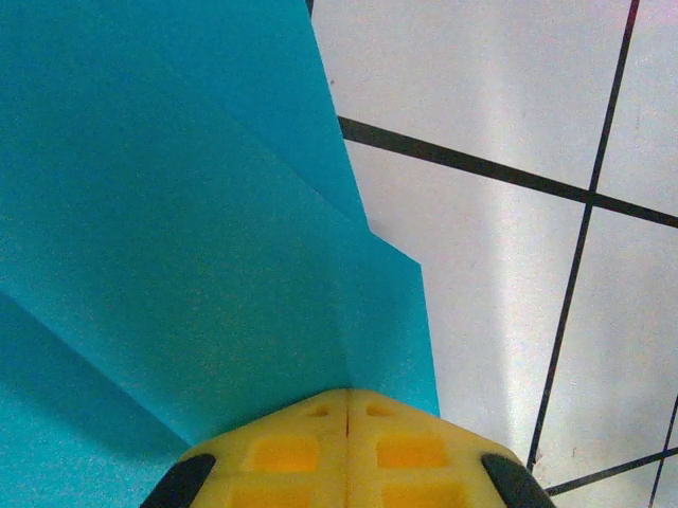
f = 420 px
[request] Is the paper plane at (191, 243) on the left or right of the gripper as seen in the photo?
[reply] left
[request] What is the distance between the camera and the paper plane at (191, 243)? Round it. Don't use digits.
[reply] seven centimetres
